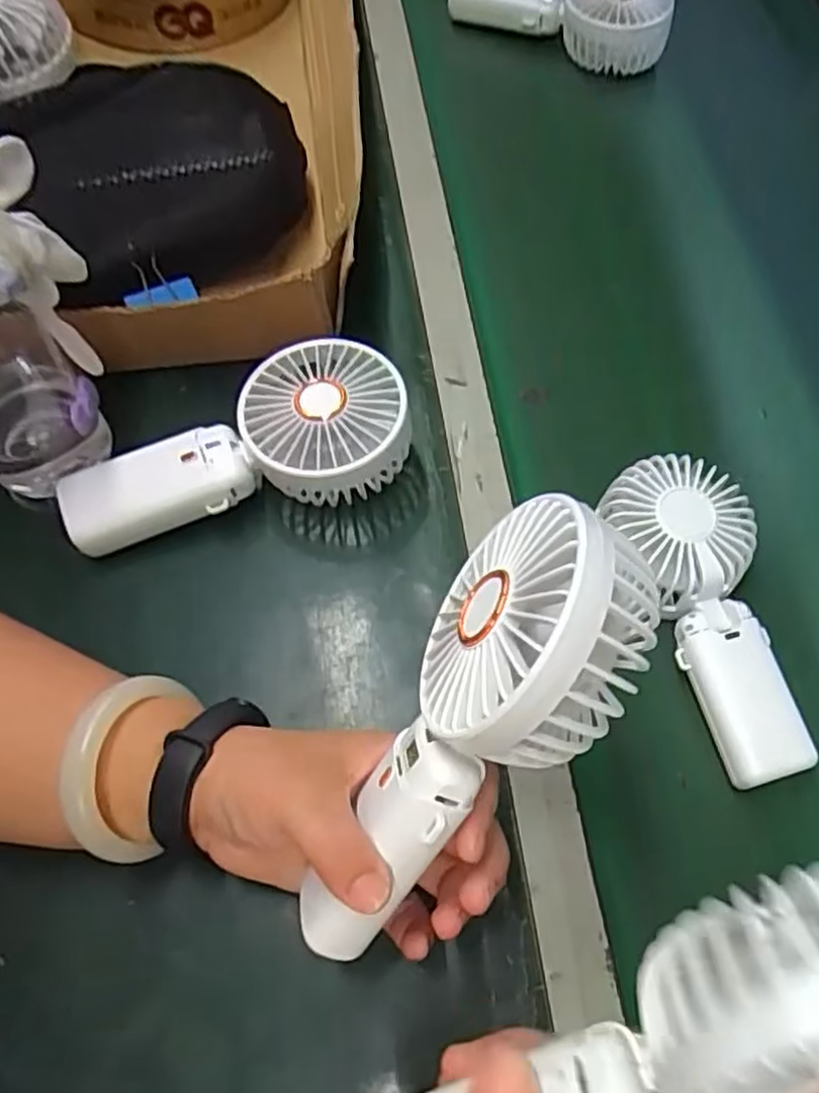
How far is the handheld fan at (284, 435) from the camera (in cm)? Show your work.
Edges: (56, 485), (408, 406)
Actual size ≈ 19.6 cm
Size in pixels = sqrt((408 - 56)^2 + (485 - 406)^2) = 361 px
Focal length ≈ 730 px
Distance from the camera = focal length * actual size / size in pixels = 730 * 19.6 / 361 = 39.6 cm
